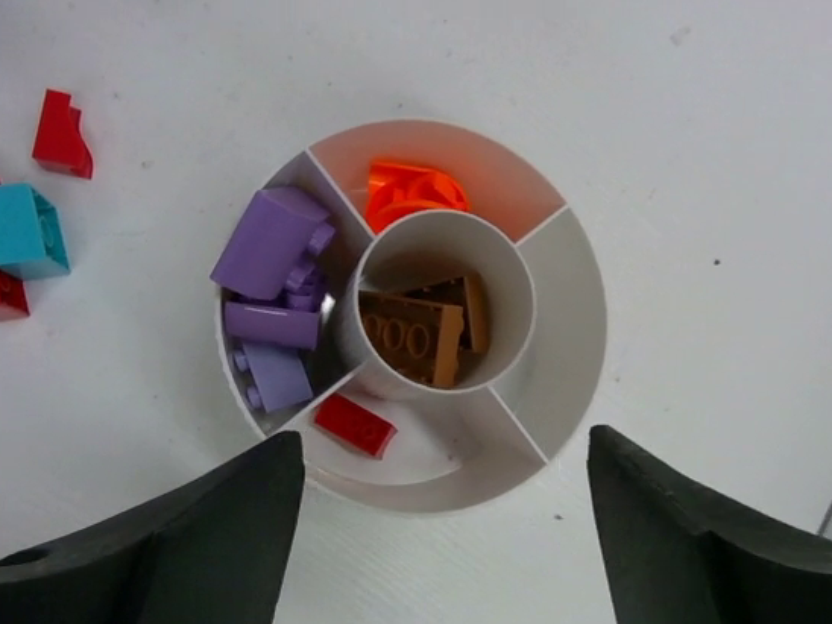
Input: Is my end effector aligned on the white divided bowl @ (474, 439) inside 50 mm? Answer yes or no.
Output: no
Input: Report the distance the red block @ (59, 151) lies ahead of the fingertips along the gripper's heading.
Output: 157 mm
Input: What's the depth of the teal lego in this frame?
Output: 238 mm
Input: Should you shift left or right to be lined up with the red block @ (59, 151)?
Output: left
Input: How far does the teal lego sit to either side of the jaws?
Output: 172 mm to the left
